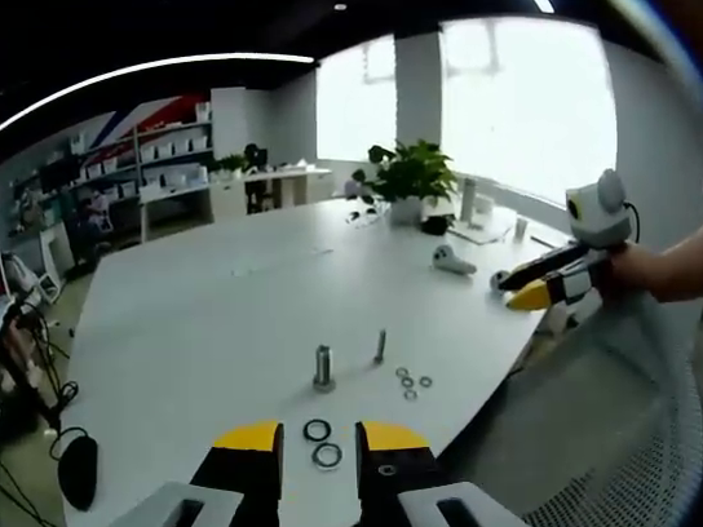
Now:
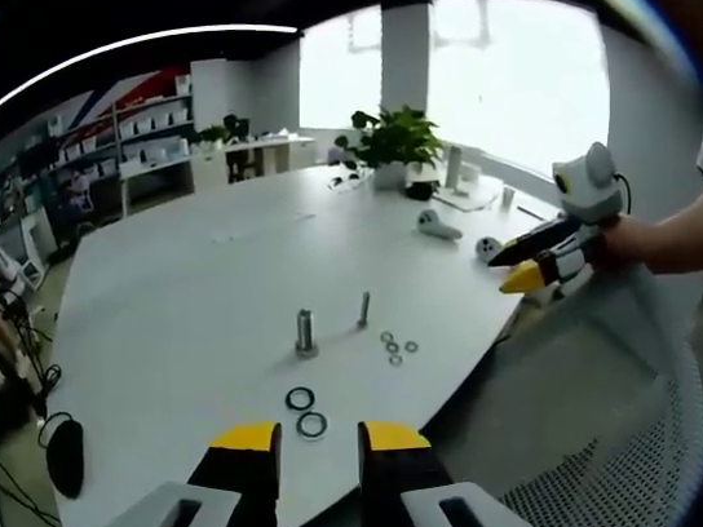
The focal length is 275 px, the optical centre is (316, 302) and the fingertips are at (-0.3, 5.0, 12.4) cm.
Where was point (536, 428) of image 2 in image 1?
[545, 457]
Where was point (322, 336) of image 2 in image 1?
[339, 371]
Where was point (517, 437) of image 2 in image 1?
[526, 467]
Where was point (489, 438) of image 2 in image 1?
[498, 469]
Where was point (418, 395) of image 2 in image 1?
[431, 428]
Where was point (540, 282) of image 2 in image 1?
[547, 301]
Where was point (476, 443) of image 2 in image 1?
[484, 476]
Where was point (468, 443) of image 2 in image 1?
[477, 475]
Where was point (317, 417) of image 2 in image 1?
[333, 448]
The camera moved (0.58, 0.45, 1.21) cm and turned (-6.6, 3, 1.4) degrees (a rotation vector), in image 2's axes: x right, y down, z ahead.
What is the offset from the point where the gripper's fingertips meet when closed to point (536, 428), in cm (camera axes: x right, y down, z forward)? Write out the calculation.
Same point in image 1: (545, 457)
Lens distortion: too large to triangulate
Depth by eye ~ 19.3 cm
Right of the camera ~ 22.9 cm
Down from the camera ~ 13.0 cm
Offset = (right, down, depth) - fingertips = (22.9, 13.0, 19.3) - (-0.3, 5.0, 12.4) = (23.2, 8.0, 6.9) cm
If I closed now, would that point be between the fingertips? no
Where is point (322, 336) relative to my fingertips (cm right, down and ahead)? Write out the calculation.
Same point in image 1: (339, 371)
Lens distortion: small
With the camera's turn undone = (339, 371) rotated by (6.6, -3, -1.4) degrees = (325, 338)
Disparity in x = 325 - 322 = 3 px, too small to triangulate
Depth by eye ~ 39.3 cm
Right of the camera = (x - centre x) * depth / focal length = (322 - 316) * 39.3 / 275 = 0.9 cm
Down from the camera = (y - centre y) * depth / focal length = (336 - 302) * 39.3 / 275 = 4.9 cm
Offset = (right, down, depth) - fingertips = (0.9, 4.9, 39.3) - (-0.3, 5.0, 12.4) = (1.2, -0.1, 26.9) cm
If I closed now, would that point be between the fingertips? no
